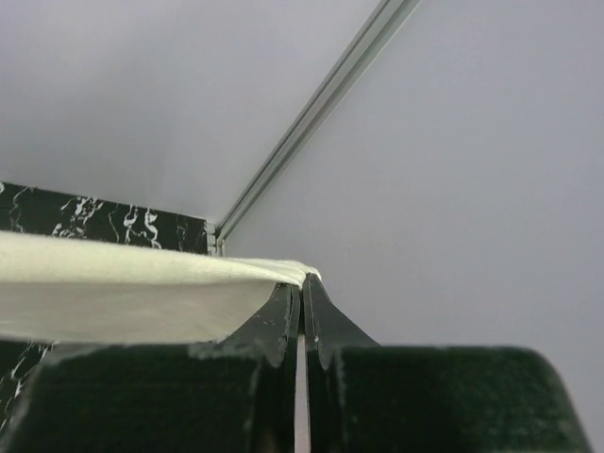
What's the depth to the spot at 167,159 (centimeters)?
about 66.4 cm

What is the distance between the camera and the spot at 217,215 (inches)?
about 32.7 in

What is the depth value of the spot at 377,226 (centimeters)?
about 47.1 cm

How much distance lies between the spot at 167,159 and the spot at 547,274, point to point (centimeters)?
about 59.9 cm

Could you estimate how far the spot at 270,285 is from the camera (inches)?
about 5.8 in

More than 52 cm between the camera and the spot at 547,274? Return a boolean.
false

